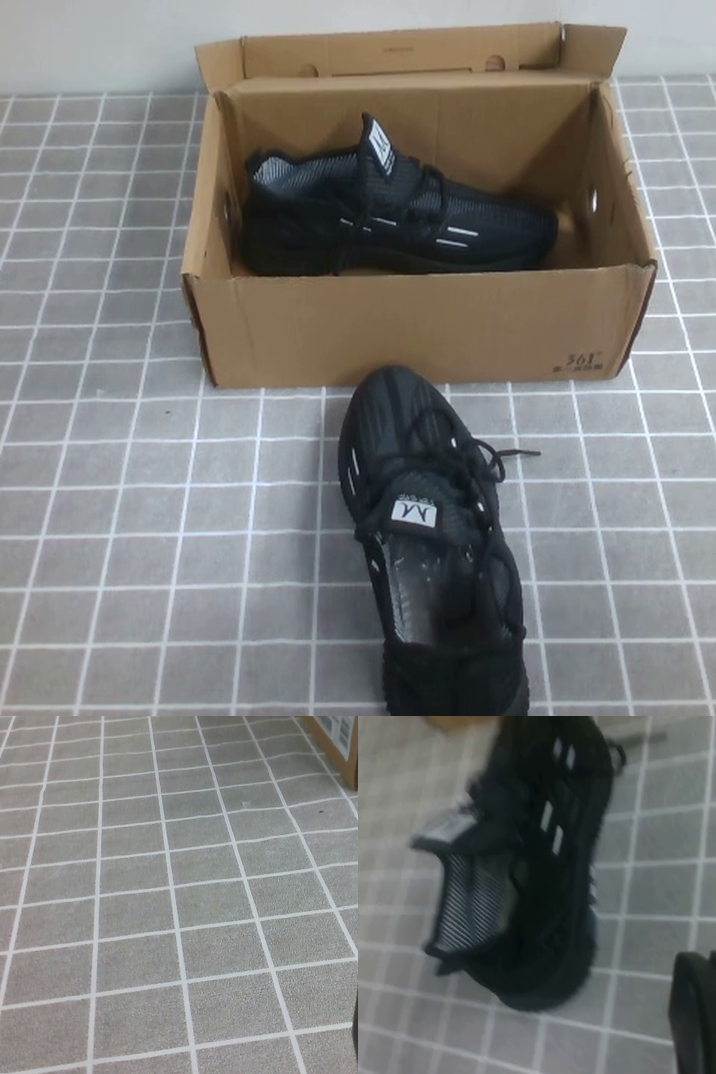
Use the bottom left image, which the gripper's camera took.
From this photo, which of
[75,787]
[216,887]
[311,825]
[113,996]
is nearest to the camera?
[113,996]

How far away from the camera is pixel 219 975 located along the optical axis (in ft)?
0.885

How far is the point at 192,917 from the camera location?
30.5cm

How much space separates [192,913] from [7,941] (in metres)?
0.111

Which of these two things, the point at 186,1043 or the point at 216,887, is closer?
the point at 186,1043

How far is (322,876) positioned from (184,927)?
0.099m

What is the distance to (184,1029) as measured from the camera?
24.7 centimetres

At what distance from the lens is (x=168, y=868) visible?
1.124ft

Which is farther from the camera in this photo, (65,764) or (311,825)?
(65,764)

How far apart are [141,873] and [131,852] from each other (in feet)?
0.086

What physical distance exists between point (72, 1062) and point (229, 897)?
137 mm

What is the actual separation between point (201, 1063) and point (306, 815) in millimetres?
219

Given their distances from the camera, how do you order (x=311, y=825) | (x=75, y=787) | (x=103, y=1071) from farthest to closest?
(x=75, y=787) > (x=311, y=825) > (x=103, y=1071)

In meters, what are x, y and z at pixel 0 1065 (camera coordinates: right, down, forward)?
(-0.084, 0.081, 0.242)

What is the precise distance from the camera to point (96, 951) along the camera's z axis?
0.291 meters

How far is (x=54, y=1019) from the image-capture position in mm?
259

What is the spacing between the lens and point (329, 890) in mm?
312

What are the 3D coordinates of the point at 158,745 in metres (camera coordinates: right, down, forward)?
(-0.019, -0.144, 0.482)

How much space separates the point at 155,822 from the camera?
15.21 inches

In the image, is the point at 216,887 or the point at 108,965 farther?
the point at 216,887

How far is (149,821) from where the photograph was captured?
38.8 centimetres

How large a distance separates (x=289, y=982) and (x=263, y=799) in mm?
184

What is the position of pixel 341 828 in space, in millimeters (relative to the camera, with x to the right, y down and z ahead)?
(120, -49, 360)
